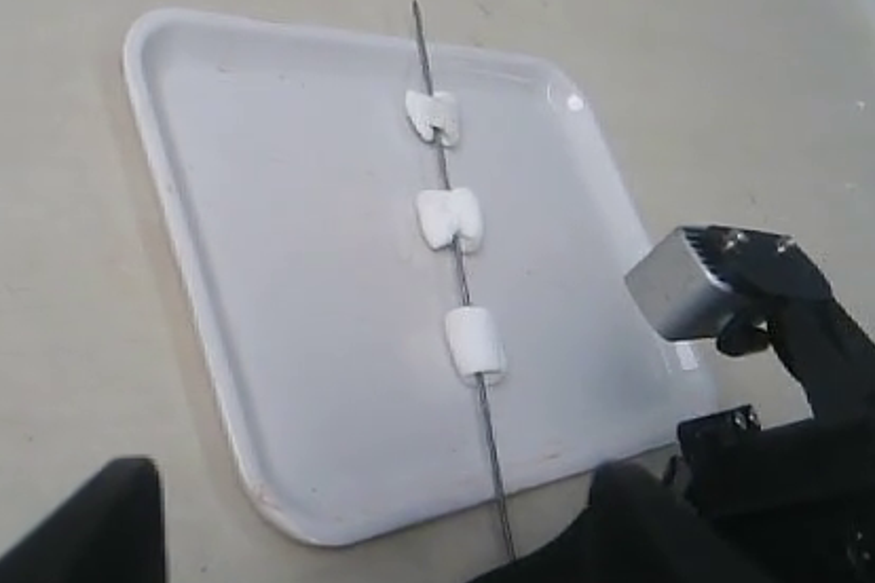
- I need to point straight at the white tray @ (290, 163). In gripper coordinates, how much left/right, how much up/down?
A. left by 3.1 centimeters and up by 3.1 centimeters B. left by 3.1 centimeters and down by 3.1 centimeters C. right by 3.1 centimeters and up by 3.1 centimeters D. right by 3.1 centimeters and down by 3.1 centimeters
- B
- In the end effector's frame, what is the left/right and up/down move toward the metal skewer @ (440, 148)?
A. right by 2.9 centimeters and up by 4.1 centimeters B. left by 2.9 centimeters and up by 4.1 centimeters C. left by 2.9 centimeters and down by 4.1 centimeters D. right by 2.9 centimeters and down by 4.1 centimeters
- D
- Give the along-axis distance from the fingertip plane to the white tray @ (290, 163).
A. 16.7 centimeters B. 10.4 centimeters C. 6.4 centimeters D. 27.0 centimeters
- D
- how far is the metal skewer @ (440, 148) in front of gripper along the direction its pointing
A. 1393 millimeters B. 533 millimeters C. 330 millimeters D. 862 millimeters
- C
